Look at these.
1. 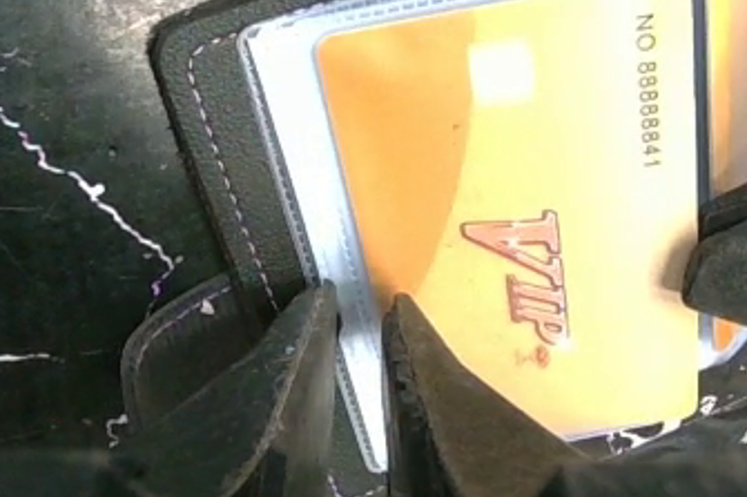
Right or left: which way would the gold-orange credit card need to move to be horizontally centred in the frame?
left
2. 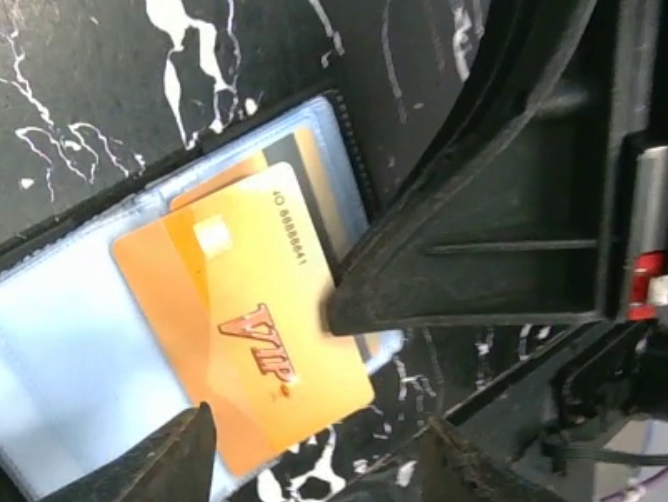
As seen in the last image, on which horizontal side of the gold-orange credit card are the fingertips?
right
